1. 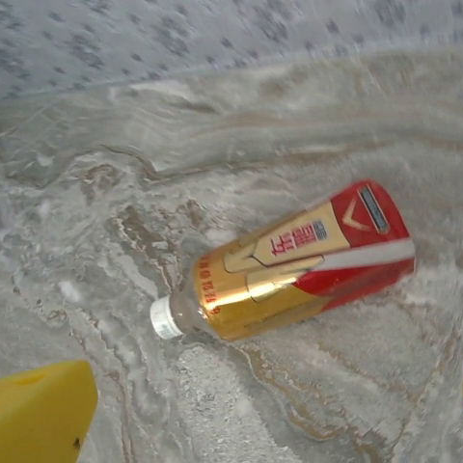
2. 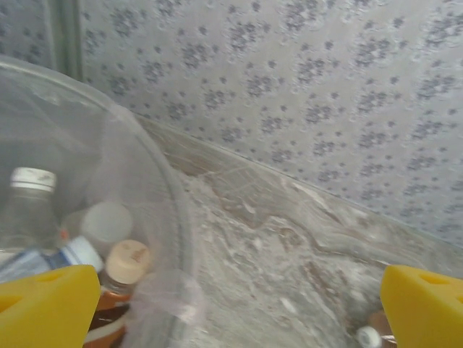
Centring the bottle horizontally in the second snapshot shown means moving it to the right.
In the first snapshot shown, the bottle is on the right.
